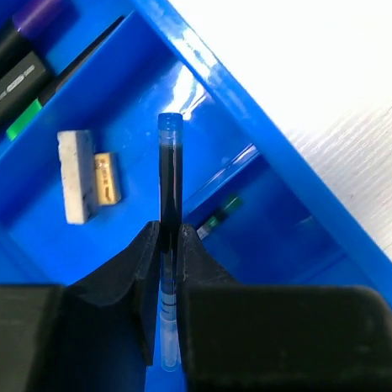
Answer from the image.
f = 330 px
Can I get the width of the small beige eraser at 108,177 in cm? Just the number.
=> 1.4
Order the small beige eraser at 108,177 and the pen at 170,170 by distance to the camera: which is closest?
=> pen
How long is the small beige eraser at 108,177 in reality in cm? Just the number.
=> 3.3
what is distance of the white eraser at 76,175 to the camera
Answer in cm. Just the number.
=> 18.8
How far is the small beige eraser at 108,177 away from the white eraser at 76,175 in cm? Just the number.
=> 2.3
